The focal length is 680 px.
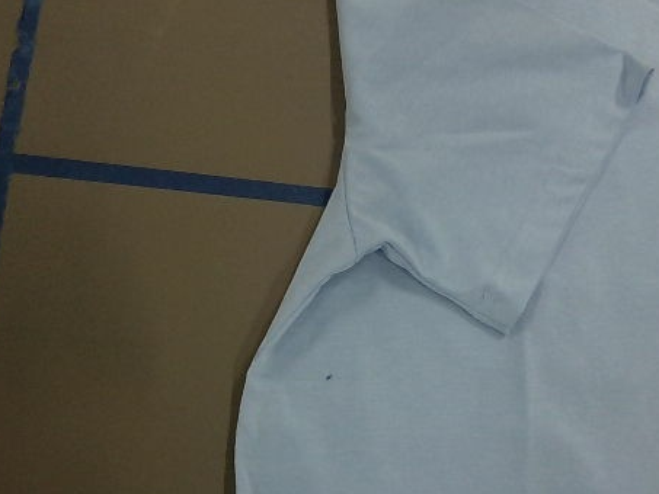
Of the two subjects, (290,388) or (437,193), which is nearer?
(290,388)

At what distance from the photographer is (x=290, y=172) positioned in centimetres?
34.6

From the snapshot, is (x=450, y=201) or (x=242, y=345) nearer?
(x=242, y=345)

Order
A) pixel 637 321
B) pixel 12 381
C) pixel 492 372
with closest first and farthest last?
pixel 12 381 → pixel 492 372 → pixel 637 321

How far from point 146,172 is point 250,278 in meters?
0.074

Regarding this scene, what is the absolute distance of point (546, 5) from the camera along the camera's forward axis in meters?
0.409

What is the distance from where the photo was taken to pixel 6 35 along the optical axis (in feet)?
1.099

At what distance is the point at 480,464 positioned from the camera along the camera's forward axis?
0.320 metres

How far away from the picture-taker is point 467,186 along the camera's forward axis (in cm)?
36.0

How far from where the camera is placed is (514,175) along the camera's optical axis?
0.370 m

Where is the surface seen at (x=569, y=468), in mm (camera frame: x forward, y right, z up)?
(329, 115, -107)

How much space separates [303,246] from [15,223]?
13.7cm

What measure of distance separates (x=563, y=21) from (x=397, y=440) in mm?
261

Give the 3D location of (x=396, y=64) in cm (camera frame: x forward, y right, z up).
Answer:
(37.6, 3.6, 9.9)

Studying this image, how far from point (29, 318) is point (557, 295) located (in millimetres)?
259

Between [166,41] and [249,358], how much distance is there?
0.170 metres

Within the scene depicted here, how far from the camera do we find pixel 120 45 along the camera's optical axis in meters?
0.346

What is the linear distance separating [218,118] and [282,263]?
8.3cm

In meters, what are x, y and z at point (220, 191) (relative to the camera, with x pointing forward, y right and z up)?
(0.335, -0.054, 0.028)

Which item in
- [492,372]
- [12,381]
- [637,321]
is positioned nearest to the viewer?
[12,381]

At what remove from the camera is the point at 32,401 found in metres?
0.288

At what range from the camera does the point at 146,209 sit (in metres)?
0.324
